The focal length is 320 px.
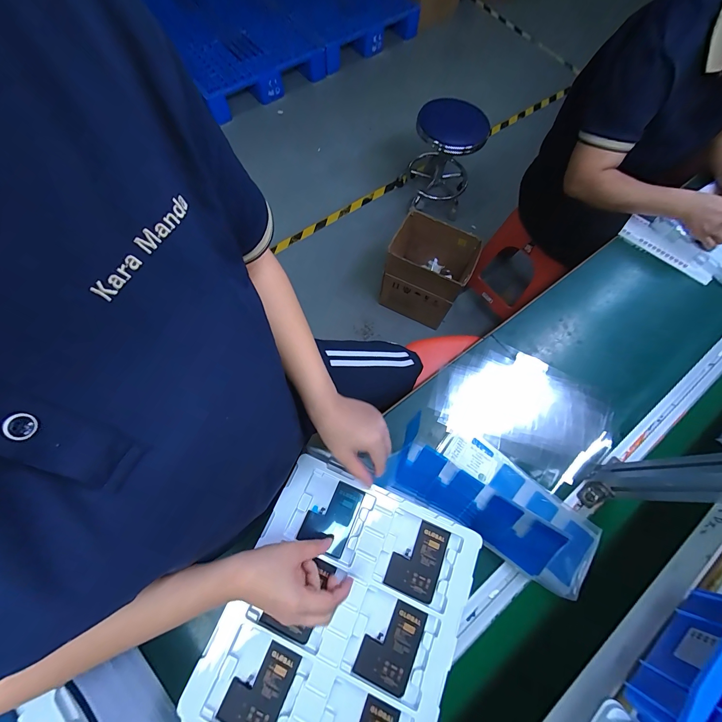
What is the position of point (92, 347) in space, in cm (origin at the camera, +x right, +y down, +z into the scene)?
(-13.6, -0.7, 16.4)

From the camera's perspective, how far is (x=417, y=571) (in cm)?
43.4

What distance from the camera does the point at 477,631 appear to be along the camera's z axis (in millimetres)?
476

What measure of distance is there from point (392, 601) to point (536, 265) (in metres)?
1.088

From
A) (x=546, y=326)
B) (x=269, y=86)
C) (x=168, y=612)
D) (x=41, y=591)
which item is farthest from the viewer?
(x=269, y=86)

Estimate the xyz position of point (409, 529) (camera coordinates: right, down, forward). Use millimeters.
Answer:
(68, 234, 452)

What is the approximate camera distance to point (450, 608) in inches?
16.49

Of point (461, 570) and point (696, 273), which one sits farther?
point (696, 273)

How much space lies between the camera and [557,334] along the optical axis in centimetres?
66.2

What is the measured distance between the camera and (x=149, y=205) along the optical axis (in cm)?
17.0

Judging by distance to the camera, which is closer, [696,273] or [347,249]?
[696,273]

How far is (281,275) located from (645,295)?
0.805 m

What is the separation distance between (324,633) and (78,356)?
16.94 inches

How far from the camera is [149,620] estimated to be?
0.983 ft

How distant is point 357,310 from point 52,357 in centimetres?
141.4

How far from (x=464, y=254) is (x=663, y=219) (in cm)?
59.9

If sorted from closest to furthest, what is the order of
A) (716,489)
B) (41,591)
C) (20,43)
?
1. (20,43)
2. (41,591)
3. (716,489)

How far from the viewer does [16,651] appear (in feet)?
0.578

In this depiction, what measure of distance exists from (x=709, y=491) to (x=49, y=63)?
2.158 ft

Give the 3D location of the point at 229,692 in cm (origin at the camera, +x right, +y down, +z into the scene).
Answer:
(-15.5, 39.2, 38.3)

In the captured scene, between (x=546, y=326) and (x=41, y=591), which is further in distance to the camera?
(x=546, y=326)

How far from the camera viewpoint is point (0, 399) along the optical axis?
136 mm

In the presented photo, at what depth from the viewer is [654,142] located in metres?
0.656
